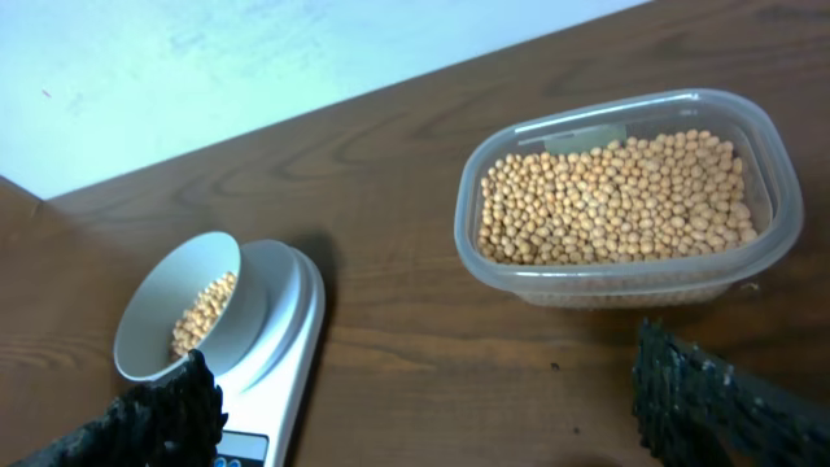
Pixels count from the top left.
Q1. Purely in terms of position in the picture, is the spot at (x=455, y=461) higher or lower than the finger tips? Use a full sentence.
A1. In the picture, the spot at (x=455, y=461) appears lower than the finger tips.

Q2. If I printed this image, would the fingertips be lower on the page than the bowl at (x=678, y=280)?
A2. Yes.

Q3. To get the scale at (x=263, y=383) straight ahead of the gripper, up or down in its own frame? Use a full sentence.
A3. To aim directly at the scale at (x=263, y=383), the end effector must shift, in its own frame, down.

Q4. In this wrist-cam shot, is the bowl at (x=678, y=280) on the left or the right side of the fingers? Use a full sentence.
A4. From the hand's current position, the bowl at (x=678, y=280) is to the right.

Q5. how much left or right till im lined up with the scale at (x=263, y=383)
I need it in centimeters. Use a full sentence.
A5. The off-center distance of the scale at (x=263, y=383) from the gripper centerline is 10.9 centimeters left.

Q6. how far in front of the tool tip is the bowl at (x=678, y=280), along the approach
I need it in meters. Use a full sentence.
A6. Looking down the gripper's axis, the fingertips are behind the bowl at (x=678, y=280) by 0.087 meters.

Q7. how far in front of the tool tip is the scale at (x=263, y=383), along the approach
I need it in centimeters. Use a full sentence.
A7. The forward offset of the scale at (x=263, y=383) from the gripper's fingertips along the tool axis is 16.1 centimeters.

